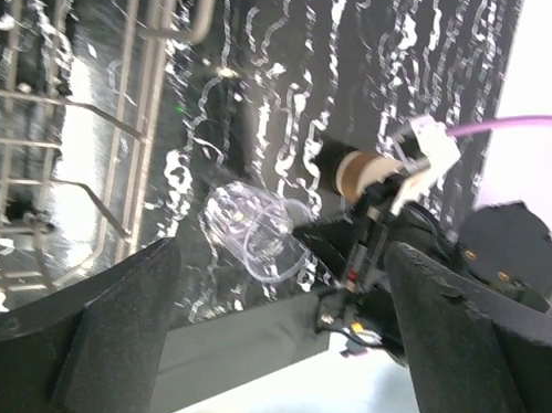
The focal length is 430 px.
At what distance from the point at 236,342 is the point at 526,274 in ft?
1.253

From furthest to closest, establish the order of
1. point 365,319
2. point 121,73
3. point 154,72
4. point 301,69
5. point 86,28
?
point 365,319 → point 301,69 → point 121,73 → point 86,28 → point 154,72

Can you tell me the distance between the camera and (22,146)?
0.349 metres

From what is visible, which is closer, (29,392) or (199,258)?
(29,392)

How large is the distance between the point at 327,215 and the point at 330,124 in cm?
12.4

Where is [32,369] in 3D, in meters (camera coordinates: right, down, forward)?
(-0.035, 0.024, 0.064)

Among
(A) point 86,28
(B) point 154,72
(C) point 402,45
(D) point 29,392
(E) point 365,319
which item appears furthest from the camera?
(E) point 365,319

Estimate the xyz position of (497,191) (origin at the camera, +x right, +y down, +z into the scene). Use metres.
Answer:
(0.409, -0.028, 0.781)

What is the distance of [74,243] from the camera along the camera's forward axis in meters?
0.399

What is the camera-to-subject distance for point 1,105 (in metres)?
0.332

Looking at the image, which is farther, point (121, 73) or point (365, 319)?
point (365, 319)

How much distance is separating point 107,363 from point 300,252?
47.6 cm

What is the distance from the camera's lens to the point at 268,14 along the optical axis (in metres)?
0.428

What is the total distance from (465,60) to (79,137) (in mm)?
541

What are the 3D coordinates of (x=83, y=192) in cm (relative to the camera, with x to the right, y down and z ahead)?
(-17.1, -1.3, 38.8)

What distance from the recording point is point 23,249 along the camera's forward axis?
37.7 centimetres

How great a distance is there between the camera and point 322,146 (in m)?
0.525

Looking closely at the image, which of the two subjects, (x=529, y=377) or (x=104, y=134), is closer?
(x=529, y=377)

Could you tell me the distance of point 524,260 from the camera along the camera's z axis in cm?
25.9

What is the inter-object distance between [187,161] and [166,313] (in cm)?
31.5

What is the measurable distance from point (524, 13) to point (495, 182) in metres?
0.291

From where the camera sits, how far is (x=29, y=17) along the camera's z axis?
0.322m

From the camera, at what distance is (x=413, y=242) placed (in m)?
0.350
